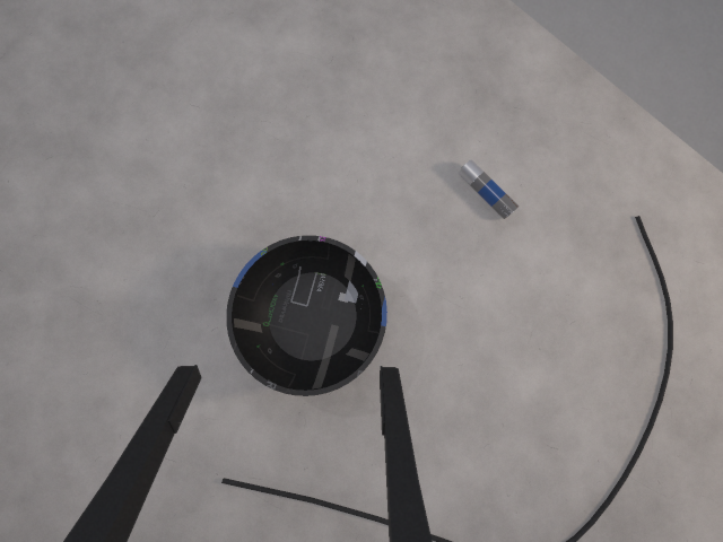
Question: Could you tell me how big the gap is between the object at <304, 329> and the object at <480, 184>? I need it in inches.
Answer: 5.5

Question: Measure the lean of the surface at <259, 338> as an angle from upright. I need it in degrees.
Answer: 35

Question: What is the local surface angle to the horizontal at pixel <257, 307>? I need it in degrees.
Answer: 54

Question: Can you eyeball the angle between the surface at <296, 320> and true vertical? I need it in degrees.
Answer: 90

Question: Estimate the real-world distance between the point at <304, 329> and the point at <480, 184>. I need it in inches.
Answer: 8.5

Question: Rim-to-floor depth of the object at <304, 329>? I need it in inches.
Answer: 1.8

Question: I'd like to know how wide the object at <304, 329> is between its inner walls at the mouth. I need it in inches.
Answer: 4.7

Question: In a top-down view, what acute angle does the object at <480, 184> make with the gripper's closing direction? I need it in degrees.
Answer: 47

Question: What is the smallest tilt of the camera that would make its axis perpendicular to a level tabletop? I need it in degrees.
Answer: 10

